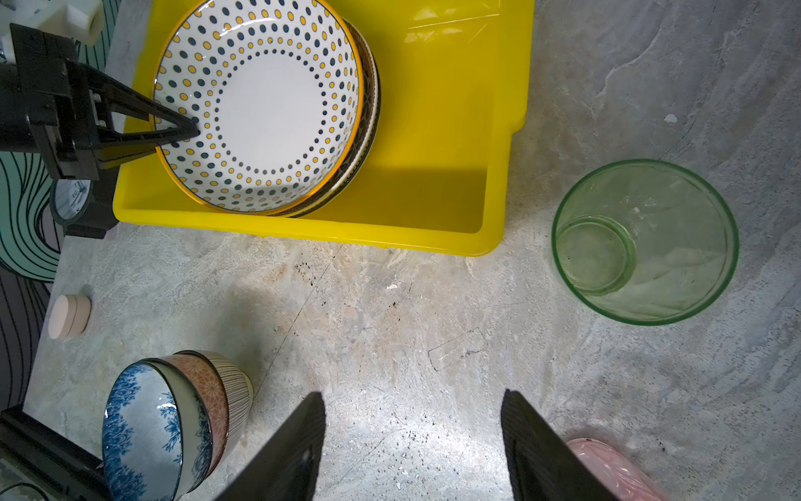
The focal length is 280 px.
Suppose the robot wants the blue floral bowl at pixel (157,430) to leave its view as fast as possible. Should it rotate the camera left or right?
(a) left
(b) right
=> b
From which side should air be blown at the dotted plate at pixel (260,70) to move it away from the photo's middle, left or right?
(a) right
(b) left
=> a
